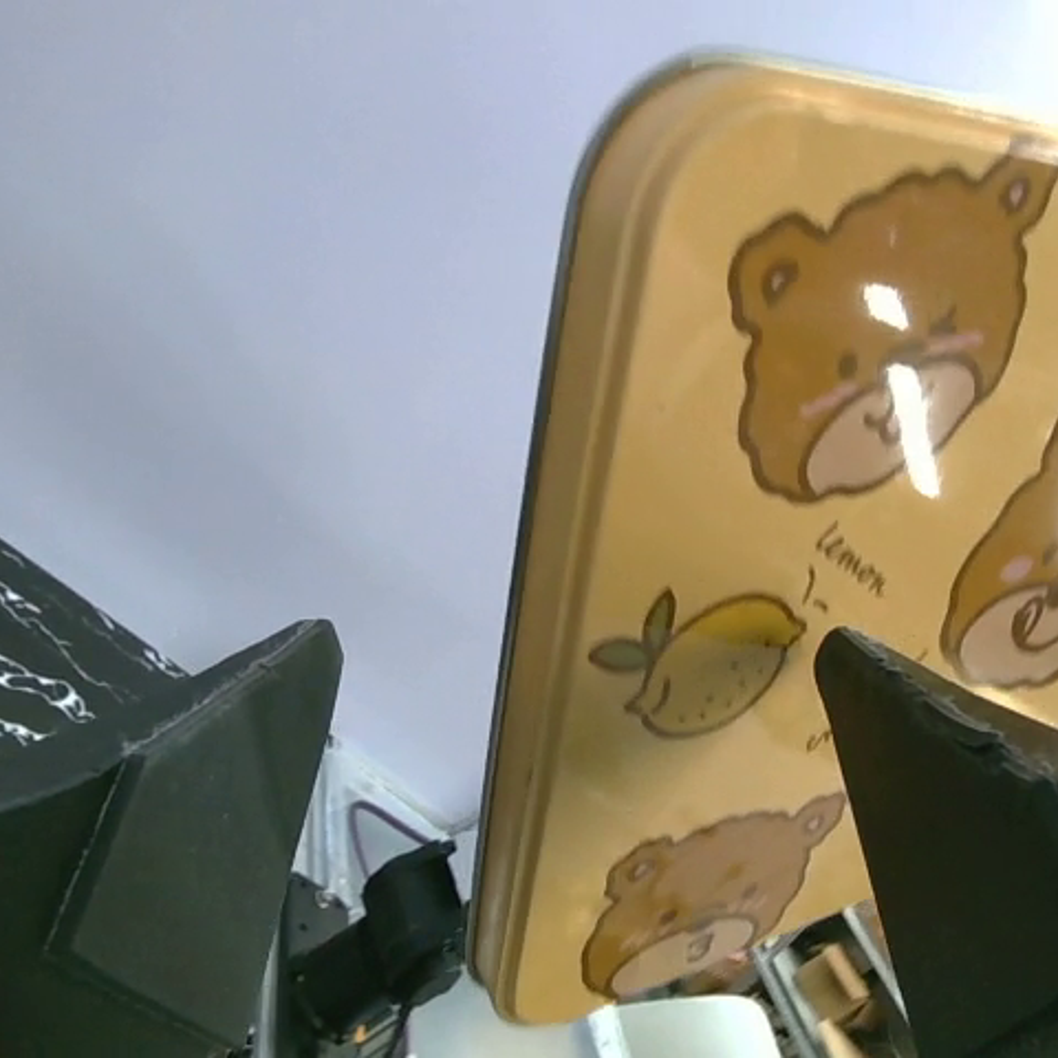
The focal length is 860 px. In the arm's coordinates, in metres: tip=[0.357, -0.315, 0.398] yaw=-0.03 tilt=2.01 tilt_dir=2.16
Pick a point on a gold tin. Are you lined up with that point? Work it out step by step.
Gold tin: pixel (911, 369)
Going straight down, the gripper lands at: (578, 648)
Error right in the picture ≈ -0.006 m, after correcting for the viewing angle (in raw pixels, the point is right of the landing spot)
Error up in the picture ≈ -0.011 m, after correcting for the viewing angle (in raw pixels, the point is above the landing spot)
Picture right, in the arm's axes = (cos(yaw), sin(yaw)) = (cos(-0.03), sin(-0.03)) = (1.000, -0.030)
Picture up, in the arm's axes = (-sin(yaw), cos(yaw)) = (0.030, 1.000)
Move = error right × picture right + error up × picture up = -0.006 × (1.000, -0.030) + (-0.011) × (0.030, 1.000) = (-0.006, -0.011) m
New position = tip + move = (0.357, -0.315) + (-0.006, -0.011) = (0.351, -0.326) m
Length of the move = √((-0.006)² + (-0.011)²) = 0.013 m
Lined up (within 0.02 m)? 0.013 < 0.02, so yes
